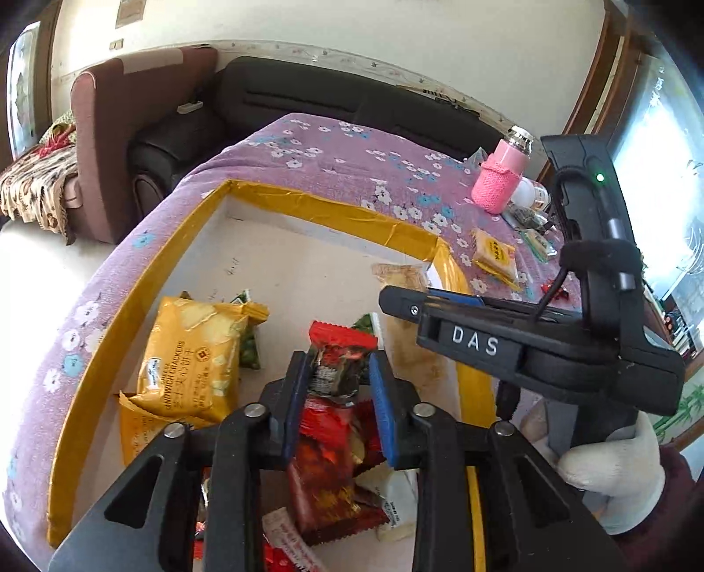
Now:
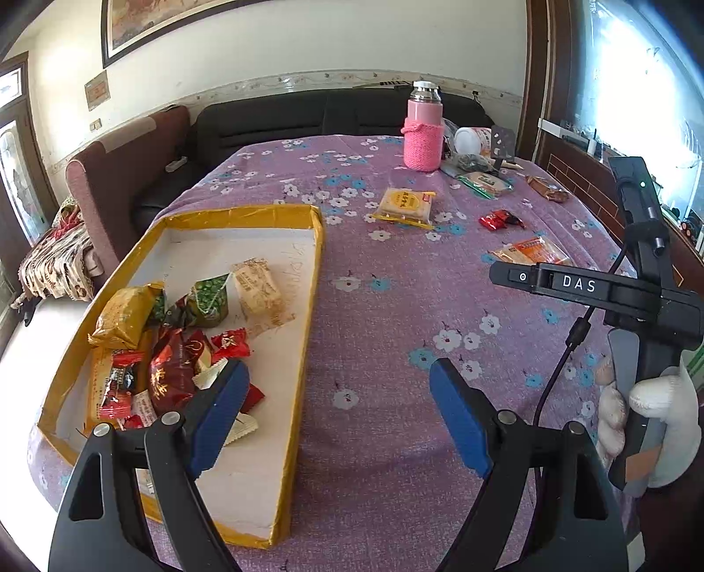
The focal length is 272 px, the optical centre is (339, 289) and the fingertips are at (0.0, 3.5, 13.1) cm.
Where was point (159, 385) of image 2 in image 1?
[317, 501]
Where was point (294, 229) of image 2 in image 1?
[407, 255]
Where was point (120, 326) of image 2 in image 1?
[209, 398]
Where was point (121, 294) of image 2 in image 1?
[191, 321]
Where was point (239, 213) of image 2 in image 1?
[348, 213]
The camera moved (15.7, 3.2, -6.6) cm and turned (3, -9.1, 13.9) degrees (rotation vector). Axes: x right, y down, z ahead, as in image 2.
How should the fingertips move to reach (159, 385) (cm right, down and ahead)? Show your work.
Match in image 1: (317, 501)
Lens distortion: too large to triangulate
Depth by eye ≈ 15.2 cm
Right of the camera ≈ -12.7 cm
Down from the camera ≈ 6.8 cm
Offset = (right, down, depth) − fingertips = (-12.7, 6.8, 15.2) − (0.0, 3.5, 13.1) = (-12.7, 3.3, 2.1) cm
If I closed now, would that point be between the fingertips? no
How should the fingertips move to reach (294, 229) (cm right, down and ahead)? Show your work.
Match in image 1: (407, 255)
Lens distortion: small
With the camera's turn undone = (407, 255) rotated by (-3, 9.1, -13.9) degrees = (445, 247)
Shift in x = 445 − 294 = 151 px
Pixels from centre = 445 − 339 = 106 px
Depth = (focal length × move right − pixels from centre × move ahead) ÷ shift = (272 × 15.7 − 106 × (-6.6)) ÷ 151 = (4270.4 − (-699.6)) ÷ 151 = 4970 ÷ 151 = 32.9 cm
Right of the camera ≈ -5.6 cm
Down from the camera ≈ -7.4 cm
Offset = (right, down, depth) − fingertips = (-5.6, -7.4, 32.9) − (0.0, 3.5, 13.1) = (-5.6, -10.9, 19.8) cm
If I closed now, would that point be between the fingertips? no
